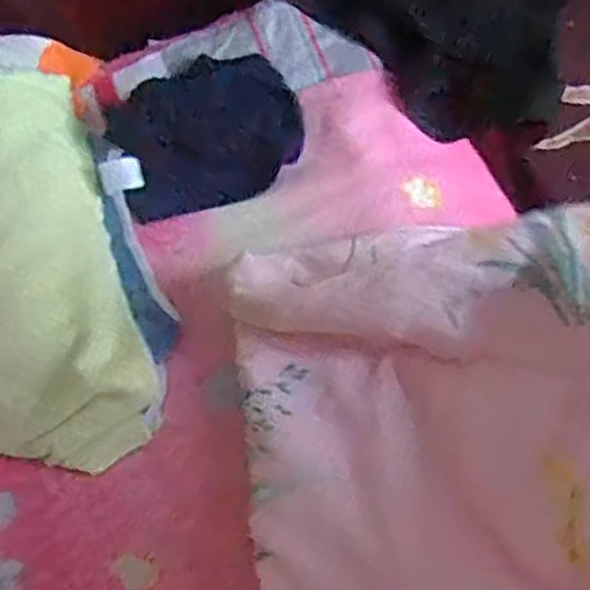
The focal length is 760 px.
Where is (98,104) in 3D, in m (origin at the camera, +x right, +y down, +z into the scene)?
(-0.166, -0.161, 0.665)

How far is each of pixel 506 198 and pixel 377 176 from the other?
11.2cm

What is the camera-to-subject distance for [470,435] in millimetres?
492

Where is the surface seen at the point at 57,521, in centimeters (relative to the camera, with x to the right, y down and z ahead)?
(-17.9, 17.1, 56.8)

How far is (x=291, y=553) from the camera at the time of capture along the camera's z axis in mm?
488

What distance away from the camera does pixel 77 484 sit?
0.573 m

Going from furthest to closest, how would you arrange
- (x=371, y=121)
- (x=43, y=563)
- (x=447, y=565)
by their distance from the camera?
(x=371, y=121), (x=43, y=563), (x=447, y=565)

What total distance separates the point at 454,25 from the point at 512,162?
127mm

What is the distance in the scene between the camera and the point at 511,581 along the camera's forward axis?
0.468m

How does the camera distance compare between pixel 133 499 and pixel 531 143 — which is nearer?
pixel 133 499

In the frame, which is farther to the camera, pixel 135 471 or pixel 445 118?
pixel 445 118

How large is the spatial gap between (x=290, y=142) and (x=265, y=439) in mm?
246

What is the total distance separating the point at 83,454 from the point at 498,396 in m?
0.309

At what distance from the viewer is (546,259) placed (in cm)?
43.8

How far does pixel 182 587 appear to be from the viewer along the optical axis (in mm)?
552

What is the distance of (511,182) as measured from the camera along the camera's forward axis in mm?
638

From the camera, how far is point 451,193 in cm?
61.6

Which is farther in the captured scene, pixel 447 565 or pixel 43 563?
pixel 43 563

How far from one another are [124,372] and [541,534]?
1.025 ft

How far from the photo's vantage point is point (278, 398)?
20.54 inches

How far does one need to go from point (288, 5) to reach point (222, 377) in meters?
0.324

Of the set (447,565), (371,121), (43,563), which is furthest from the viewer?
(371,121)

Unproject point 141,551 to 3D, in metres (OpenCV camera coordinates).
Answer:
(-0.115, 0.192, 0.559)
